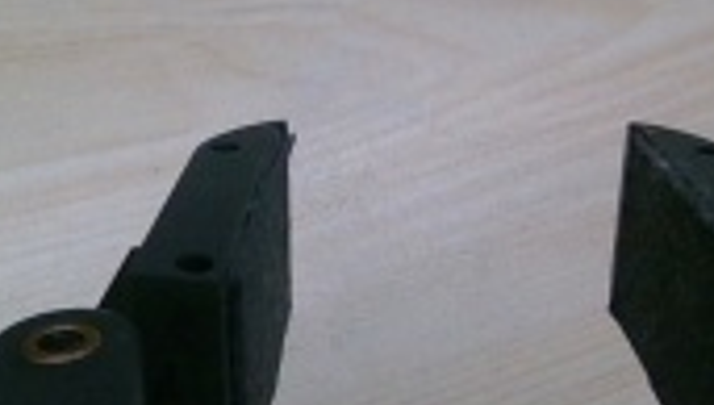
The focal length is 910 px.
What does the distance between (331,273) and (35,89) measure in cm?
7.6

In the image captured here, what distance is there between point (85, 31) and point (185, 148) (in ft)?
0.13

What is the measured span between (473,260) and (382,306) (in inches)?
0.94

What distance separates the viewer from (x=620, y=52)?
23.4 centimetres

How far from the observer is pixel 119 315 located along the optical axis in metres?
0.08

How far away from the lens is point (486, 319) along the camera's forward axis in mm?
188

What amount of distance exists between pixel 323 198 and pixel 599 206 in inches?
2.53

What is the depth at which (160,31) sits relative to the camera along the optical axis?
21.2 cm

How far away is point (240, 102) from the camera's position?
0.21 metres

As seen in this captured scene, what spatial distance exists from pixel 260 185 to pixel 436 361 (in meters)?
0.09

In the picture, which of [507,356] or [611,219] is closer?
[507,356]

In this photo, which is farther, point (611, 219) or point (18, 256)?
point (611, 219)

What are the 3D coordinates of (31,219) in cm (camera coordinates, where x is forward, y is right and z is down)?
(18.3, -6.5, 0.3)

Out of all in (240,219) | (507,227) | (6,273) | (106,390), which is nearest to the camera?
(106,390)

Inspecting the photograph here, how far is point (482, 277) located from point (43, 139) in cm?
9.7

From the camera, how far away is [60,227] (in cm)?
18.3

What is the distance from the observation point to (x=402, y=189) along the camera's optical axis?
20.1 centimetres

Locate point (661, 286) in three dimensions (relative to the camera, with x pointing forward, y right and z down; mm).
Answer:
(100, 34, 9)

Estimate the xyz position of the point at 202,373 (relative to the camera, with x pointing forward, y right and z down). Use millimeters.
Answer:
(84, -14, 16)

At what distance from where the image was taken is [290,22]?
0.722 feet

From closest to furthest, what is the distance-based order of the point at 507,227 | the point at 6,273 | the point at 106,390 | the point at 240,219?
the point at 106,390
the point at 240,219
the point at 6,273
the point at 507,227

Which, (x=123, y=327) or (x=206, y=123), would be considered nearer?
(x=123, y=327)

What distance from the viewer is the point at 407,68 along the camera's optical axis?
219 millimetres
